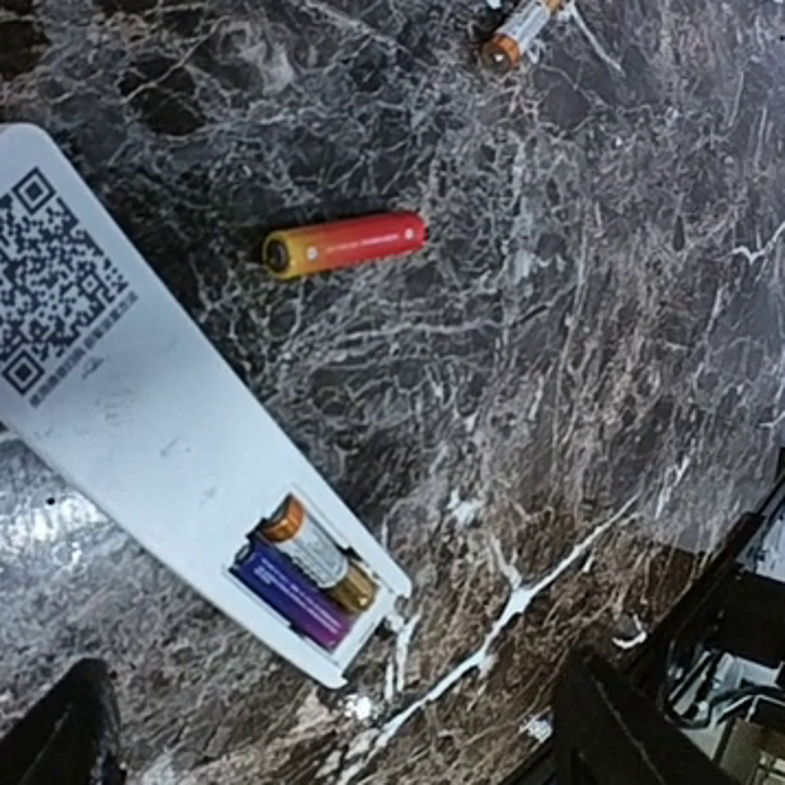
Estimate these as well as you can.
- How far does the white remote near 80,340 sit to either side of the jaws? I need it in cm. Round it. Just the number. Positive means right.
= -4
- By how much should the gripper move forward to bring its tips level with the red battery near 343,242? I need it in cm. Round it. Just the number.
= 9
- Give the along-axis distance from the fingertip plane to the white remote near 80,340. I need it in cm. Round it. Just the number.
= 4
